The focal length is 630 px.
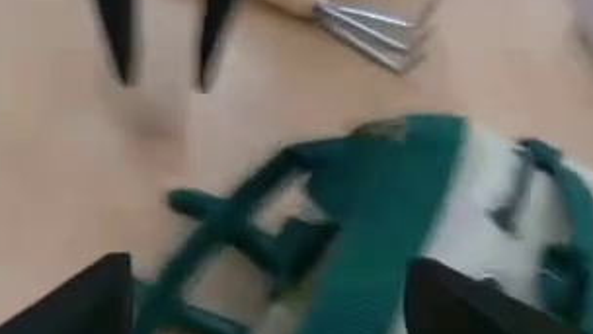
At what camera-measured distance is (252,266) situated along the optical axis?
0.254m

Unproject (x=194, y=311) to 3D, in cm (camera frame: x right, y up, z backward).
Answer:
(-3.9, -5.4, -23.4)

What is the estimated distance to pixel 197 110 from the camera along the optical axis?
291 mm

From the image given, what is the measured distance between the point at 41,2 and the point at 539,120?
261mm

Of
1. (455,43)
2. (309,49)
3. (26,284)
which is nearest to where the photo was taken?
(26,284)

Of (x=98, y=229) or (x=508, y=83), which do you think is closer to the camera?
(x=98, y=229)

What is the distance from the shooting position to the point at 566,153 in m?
0.337

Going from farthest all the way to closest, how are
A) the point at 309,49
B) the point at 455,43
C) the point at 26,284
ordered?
the point at 455,43, the point at 309,49, the point at 26,284

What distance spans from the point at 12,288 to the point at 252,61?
15.8 cm

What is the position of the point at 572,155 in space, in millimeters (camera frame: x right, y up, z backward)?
(137, 6, -337)

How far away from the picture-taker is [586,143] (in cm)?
34.4

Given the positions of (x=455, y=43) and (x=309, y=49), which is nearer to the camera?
(x=309, y=49)

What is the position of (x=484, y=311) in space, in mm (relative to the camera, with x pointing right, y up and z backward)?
(24, -19, -85)

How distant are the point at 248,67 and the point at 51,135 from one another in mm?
103

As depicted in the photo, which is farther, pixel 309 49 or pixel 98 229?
pixel 309 49

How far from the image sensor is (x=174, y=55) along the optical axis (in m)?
0.306

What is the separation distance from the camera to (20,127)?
0.856 feet

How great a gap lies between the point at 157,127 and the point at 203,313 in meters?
0.090

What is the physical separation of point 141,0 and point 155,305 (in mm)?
168

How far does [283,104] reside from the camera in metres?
0.306

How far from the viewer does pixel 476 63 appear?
0.358m

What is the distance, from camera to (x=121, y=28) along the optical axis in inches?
8.42

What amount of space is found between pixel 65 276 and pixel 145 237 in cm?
3.5
